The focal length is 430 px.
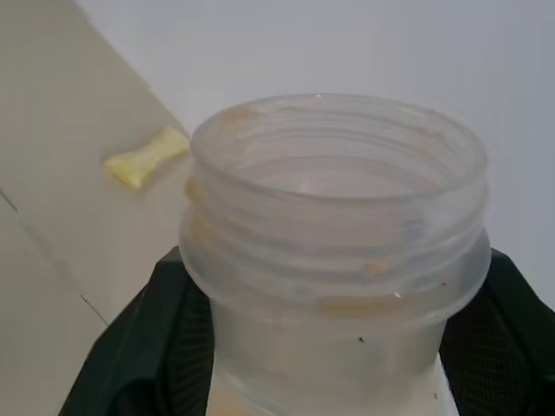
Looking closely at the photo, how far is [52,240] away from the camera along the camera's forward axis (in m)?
0.36

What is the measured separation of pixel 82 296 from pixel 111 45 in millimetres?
537

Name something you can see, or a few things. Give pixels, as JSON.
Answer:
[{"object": "wide-mouthed clear jar", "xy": [336, 263]}]

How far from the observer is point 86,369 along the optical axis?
0.06m

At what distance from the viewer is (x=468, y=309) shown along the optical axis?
73mm

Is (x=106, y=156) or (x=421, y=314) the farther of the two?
(x=106, y=156)

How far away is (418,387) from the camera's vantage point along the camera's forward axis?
3.17 inches

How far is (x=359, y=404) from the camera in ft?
0.26

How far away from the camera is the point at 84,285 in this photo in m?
0.35

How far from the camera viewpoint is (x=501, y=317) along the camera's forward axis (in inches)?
2.54

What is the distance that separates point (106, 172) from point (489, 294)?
468 millimetres

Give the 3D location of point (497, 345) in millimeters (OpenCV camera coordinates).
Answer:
(34, 21, 65)

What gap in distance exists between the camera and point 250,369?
3.10 inches

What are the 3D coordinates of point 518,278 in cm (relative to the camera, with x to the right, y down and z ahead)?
(4.0, 1.2, 6.9)
